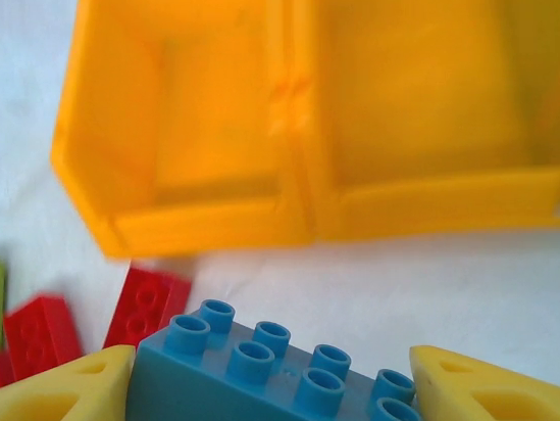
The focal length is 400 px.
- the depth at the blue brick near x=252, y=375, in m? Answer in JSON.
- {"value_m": 0.077}
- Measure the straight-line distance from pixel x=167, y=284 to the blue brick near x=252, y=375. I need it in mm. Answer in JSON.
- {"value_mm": 153}
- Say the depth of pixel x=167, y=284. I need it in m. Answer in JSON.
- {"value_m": 0.219}
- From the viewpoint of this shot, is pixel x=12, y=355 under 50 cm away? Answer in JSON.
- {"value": true}
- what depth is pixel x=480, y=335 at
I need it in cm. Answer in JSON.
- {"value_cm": 19.2}
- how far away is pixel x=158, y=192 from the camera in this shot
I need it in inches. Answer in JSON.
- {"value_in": 10.2}
